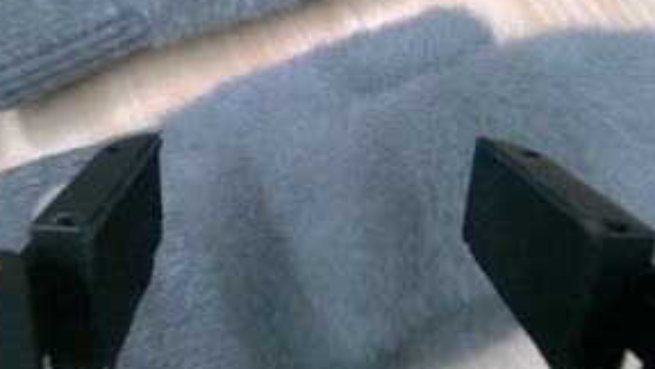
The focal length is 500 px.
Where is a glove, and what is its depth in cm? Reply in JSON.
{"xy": [321, 294], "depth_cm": 12.2}
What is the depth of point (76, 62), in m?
0.16
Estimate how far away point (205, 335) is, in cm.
12.1
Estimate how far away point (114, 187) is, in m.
0.08
